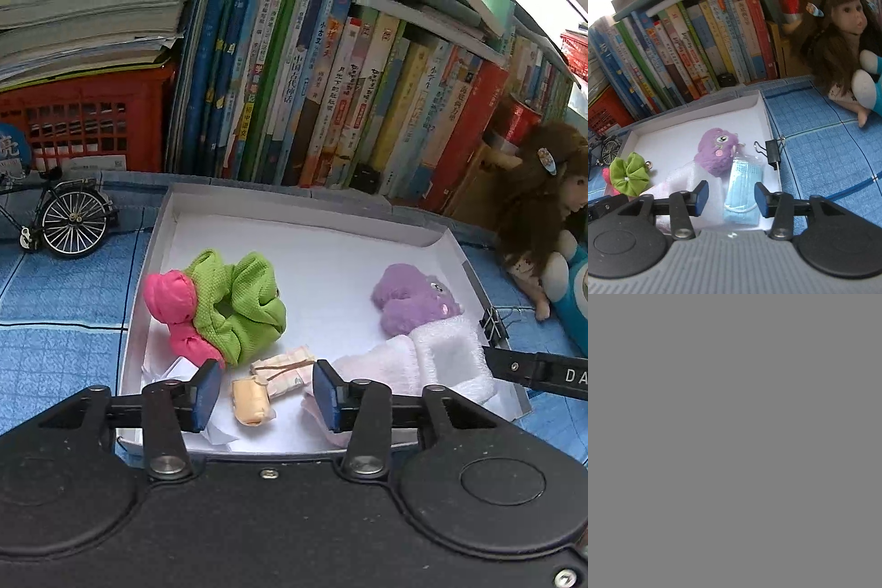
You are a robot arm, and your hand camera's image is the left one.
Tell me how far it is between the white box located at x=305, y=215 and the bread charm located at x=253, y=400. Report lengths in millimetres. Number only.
196
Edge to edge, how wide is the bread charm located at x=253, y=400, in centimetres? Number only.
2.2
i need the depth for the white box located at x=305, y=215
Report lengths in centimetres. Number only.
32.7
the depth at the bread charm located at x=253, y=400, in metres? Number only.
0.195
